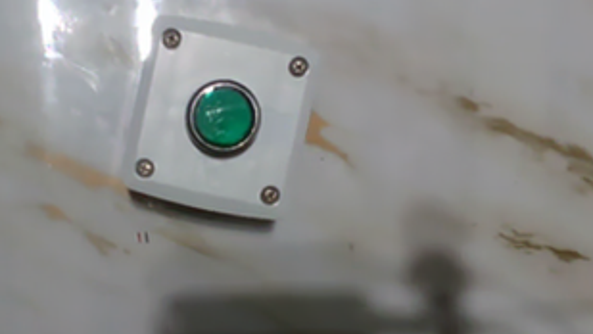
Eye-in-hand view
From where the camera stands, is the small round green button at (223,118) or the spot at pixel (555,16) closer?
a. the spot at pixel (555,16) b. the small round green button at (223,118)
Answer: b
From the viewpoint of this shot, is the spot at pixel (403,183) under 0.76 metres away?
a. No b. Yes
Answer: b
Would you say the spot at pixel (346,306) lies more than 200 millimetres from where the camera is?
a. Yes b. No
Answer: a
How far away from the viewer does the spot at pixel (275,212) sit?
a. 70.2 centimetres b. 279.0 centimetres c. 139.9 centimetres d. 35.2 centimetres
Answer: d
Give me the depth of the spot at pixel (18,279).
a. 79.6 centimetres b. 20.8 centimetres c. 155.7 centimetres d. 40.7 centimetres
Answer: d
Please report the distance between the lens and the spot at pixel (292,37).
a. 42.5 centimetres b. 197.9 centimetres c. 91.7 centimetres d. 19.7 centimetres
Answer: a
